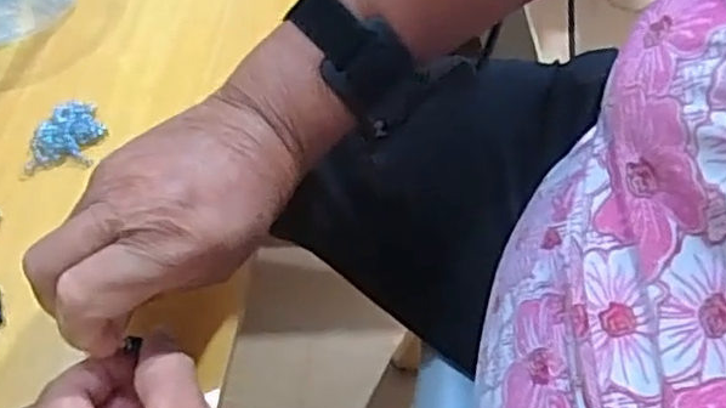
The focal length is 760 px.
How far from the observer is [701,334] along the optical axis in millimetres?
225

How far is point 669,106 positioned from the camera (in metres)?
0.231

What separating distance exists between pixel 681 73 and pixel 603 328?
0.275 feet

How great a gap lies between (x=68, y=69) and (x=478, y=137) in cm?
24.5

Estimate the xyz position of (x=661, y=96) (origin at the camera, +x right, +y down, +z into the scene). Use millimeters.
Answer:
(89, -33, 235)

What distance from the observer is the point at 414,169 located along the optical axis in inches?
18.21

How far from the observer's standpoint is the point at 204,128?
322 mm

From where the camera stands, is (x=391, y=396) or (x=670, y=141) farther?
(x=391, y=396)

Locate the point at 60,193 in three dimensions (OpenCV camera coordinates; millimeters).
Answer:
(-158, -6, 383)

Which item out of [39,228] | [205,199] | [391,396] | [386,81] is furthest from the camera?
[391,396]

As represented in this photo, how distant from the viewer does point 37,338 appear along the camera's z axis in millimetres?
345

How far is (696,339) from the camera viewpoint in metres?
0.225

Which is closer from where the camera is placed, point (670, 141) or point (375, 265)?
point (670, 141)

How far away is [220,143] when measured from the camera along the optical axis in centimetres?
31.6

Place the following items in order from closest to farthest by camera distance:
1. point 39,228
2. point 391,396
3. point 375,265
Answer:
point 39,228 < point 375,265 < point 391,396

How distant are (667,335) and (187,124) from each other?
0.204 m

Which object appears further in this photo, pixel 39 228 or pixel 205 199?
pixel 39 228

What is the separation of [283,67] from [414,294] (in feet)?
0.669

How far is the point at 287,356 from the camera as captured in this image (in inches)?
32.65

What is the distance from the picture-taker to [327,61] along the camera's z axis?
324mm

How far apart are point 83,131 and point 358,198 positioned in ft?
0.550

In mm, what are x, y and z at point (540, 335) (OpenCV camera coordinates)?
(70, 52, 311)

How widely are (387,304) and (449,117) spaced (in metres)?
0.124
